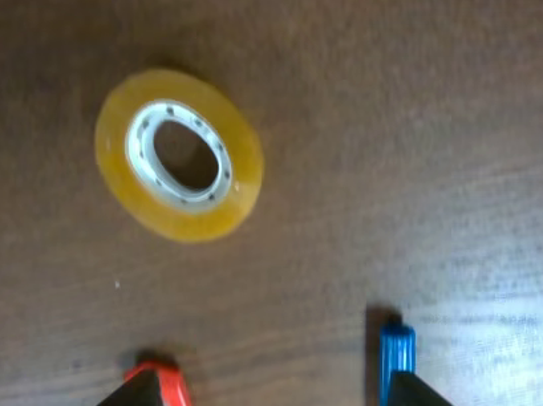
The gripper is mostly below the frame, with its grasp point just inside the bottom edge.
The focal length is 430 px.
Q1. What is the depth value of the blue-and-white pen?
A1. Approximately 17.1 cm.

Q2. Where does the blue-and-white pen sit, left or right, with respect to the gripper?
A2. I'd say right.

